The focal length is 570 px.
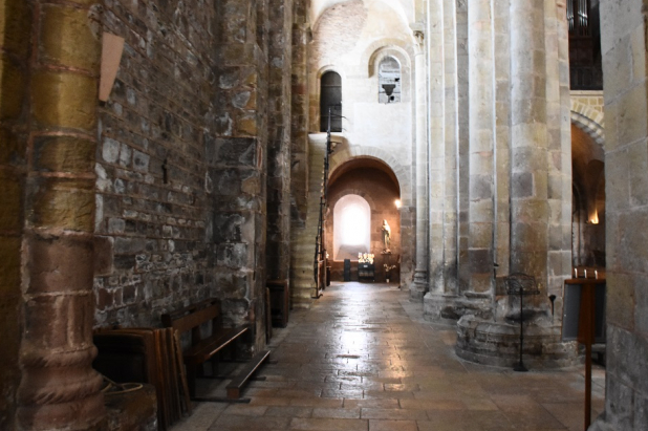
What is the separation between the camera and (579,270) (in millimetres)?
8422

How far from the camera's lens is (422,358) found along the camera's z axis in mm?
7139

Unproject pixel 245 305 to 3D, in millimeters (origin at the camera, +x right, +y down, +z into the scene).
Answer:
(-969, 1118, 7081)

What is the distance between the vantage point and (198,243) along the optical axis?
6743 millimetres

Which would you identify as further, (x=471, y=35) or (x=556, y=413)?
(x=471, y=35)

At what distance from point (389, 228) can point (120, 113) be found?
60.6 feet

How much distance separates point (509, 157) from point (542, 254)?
4.79 feet

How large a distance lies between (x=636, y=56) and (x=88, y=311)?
3.17 meters

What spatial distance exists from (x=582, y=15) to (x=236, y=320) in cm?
1651

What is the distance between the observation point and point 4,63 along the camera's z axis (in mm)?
2738

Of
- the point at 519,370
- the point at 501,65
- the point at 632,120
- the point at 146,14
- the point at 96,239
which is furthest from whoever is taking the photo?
the point at 501,65

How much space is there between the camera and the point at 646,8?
281 centimetres

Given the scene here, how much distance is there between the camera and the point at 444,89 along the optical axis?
11.2 meters

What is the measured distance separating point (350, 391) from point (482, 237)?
12.2 feet

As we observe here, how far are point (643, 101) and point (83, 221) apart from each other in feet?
9.68

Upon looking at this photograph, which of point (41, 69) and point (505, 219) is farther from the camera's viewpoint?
point (505, 219)

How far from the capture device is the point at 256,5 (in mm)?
8063

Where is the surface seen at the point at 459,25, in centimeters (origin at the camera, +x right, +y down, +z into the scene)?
(236, -330, 971)

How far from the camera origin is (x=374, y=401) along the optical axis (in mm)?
5216

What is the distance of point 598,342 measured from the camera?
143 inches

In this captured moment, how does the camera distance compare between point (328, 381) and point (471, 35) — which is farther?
point (471, 35)

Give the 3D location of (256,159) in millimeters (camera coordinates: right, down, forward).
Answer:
(-857, -707, 7181)

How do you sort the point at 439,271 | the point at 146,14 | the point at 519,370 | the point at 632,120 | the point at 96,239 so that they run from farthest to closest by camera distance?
the point at 439,271, the point at 519,370, the point at 146,14, the point at 96,239, the point at 632,120
